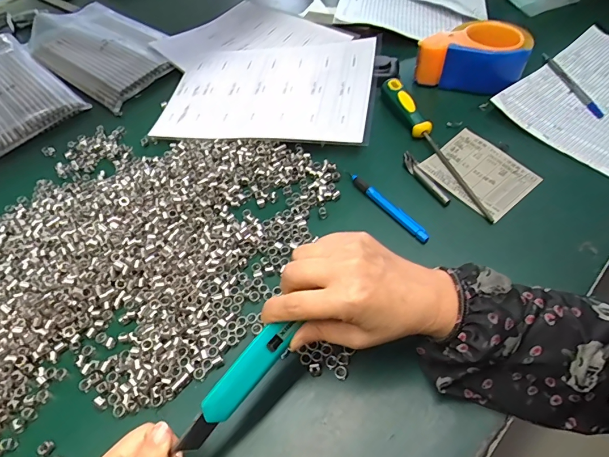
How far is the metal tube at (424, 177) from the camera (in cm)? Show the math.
Opposite edges: (403, 155), (446, 205)
Physical span across the line of sight ≈ 7.8 cm
Span in pixels = √((446 − 403)² + (205 − 155)²) = 66 px
Focal length ≈ 390 px
Depth = focal length × physical span / span in pixels = 390 × 7.8 / 66 = 46.1 cm
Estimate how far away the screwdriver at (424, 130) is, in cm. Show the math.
Opposite edges: (385, 81), (492, 223)
Physical span across the line of sight ≈ 21.5 cm
Span in pixels = √((492 − 385)² + (223 − 81)²) = 178 px
Depth = focal length × physical span / span in pixels = 390 × 21.5 / 178 = 47.1 cm
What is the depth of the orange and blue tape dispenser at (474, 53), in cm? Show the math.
Opposite edges: (418, 46), (527, 62)
Physical span across the line of sight ≈ 15.1 cm
Span in pixels = √((527 − 418)² + (62 − 46)²) = 110 px
Depth = focal length × physical span / span in pixels = 390 × 15.1 / 110 = 53.5 cm
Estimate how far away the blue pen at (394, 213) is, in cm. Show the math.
Opposite edges: (351, 174), (427, 240)
Physical span across the line of sight ≈ 11.2 cm
Span in pixels = √((427 − 351)² + (240 − 174)²) = 101 px
Depth = focal length × physical span / span in pixels = 390 × 11.2 / 101 = 43.2 cm
